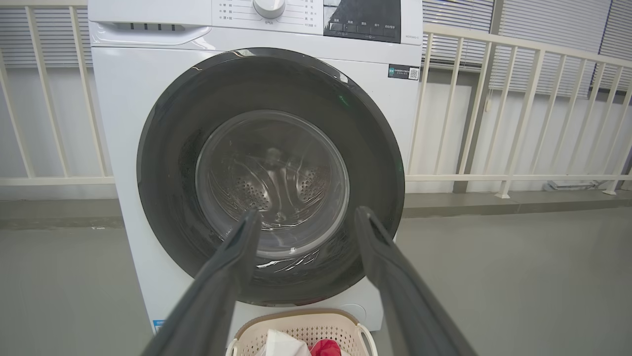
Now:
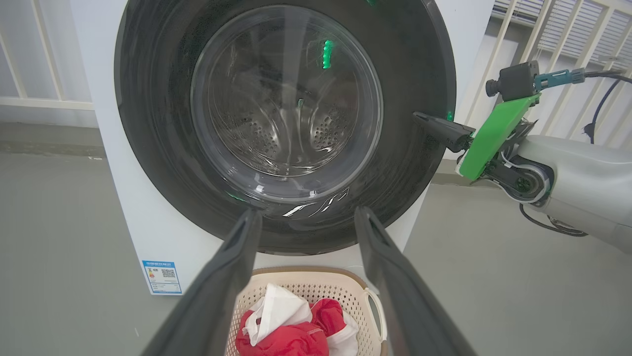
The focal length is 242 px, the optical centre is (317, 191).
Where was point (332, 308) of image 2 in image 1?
[330, 348]
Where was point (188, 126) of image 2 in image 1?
[193, 199]
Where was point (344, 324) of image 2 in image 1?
out of view
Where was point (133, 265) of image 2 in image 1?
[140, 328]
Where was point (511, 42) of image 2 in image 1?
[465, 87]
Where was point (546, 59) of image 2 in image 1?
[498, 96]
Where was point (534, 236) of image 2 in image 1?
[519, 256]
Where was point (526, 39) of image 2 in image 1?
[476, 83]
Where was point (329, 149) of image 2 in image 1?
[309, 204]
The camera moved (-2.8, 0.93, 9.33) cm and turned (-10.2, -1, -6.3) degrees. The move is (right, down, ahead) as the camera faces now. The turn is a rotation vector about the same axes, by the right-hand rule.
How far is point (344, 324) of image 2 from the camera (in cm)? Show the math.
Match in image 1: out of view, so can't triangulate
Depth by eye ≈ 51.8 cm
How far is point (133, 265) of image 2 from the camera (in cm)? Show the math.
Match in image 1: (140, 328)
Lens distortion: too large to triangulate
Depth by eye ≈ 66.0 cm
